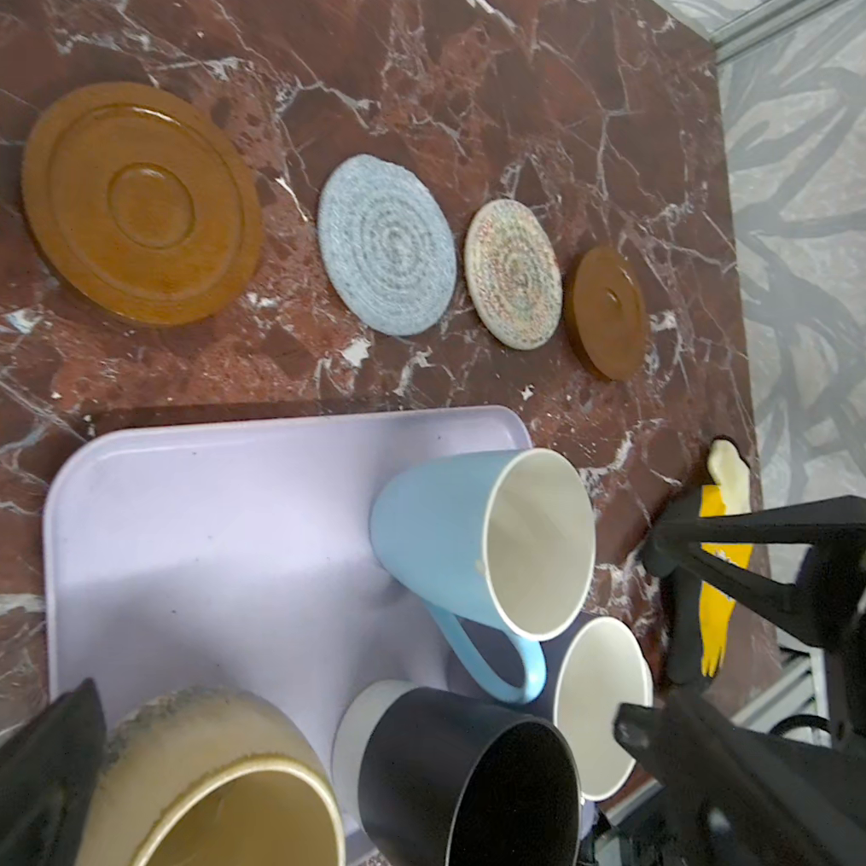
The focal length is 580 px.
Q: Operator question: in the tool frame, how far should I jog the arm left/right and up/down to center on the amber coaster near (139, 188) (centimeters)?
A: Aligning the claw with the amber coaster near (139, 188) in the gripper's own frame takes 11 cm to the left and 5 cm up.
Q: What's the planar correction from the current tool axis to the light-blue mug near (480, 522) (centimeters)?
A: Go 5 cm to the right and 7 cm down.
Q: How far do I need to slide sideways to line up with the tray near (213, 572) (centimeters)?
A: Maybe 8 cm to the left.
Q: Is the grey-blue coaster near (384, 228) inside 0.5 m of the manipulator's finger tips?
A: Yep
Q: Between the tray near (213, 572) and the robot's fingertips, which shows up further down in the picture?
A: The robot's fingertips are further down in the picture.
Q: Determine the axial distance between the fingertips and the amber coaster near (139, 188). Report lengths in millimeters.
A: About 229 mm, forward only.
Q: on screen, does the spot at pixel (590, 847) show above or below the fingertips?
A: In the image, the spot at pixel (590, 847) is below the fingertips.
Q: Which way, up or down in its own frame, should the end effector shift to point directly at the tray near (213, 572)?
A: In gripper coordinates, the vertical direction toward the tray near (213, 572) is down.
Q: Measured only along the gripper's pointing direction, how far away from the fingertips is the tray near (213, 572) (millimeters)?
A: 157 mm along the approach axis.
